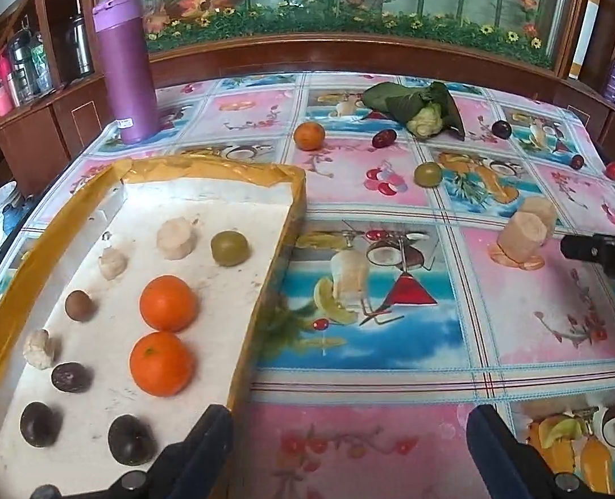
Prompt: How far back from the lens is the spot at (307, 469)?
Response: 143 millimetres

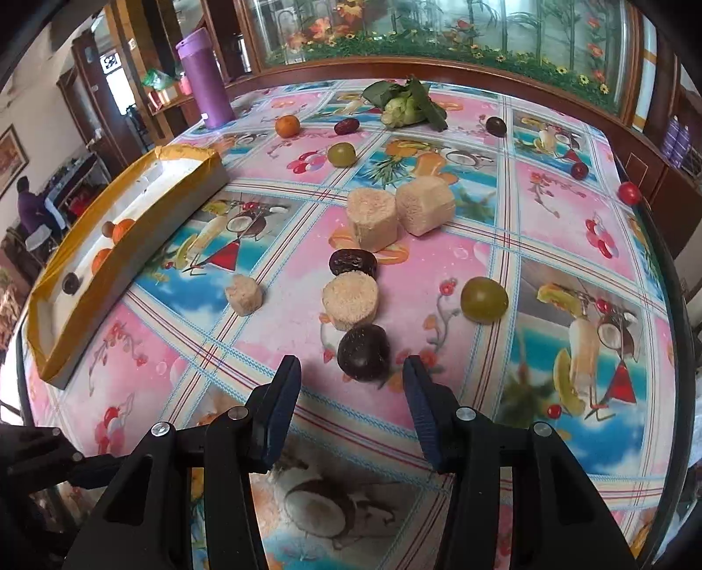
Prompt: How far back from the lens is the spot at (423, 303)?
Response: 145 millimetres

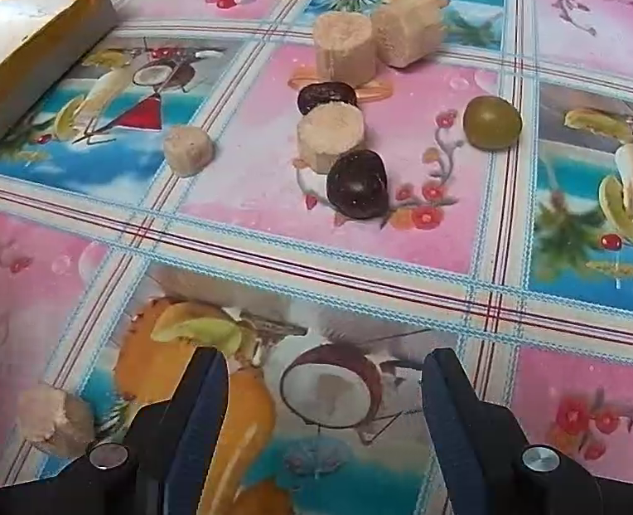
Prompt: How far back from the lens is the spot at (499, 396)?
Response: 155 millimetres

